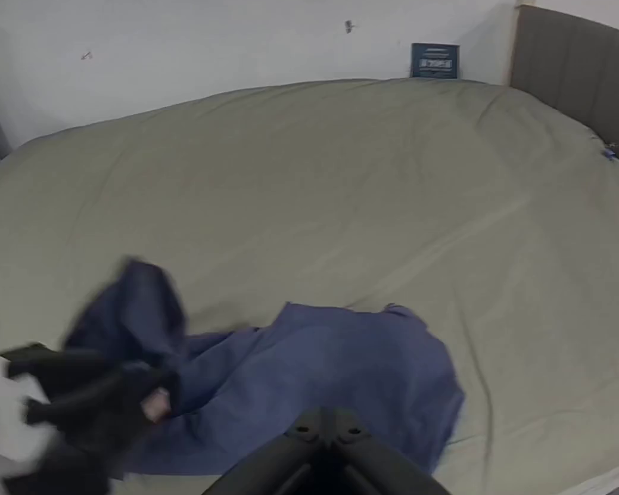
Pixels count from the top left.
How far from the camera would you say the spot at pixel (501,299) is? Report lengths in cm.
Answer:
34.7cm
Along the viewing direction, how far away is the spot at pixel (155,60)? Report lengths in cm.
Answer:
103.9cm
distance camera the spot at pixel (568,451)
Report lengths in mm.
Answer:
216mm
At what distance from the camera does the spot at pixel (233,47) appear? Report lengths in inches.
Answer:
40.6in
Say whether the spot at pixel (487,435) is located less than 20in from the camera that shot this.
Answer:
Yes
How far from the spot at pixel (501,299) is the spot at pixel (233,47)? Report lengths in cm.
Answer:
112.9cm
